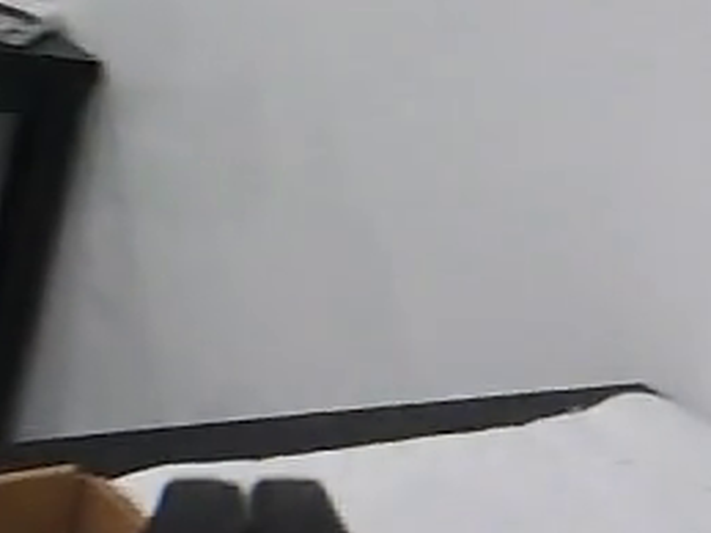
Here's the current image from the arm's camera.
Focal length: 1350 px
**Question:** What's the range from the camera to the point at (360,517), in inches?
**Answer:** 26.7 in.

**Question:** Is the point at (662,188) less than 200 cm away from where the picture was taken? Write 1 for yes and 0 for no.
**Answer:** 1

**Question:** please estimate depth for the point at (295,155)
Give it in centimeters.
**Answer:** It's about 116.4 cm away.

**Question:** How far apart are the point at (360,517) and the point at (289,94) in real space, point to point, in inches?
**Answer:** Straight line: 22.0 in.

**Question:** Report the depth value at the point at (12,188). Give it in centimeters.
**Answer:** The depth is 142.5 cm.

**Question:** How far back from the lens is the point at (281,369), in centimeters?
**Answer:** The camera is 119.1 cm from the point at (281,369).

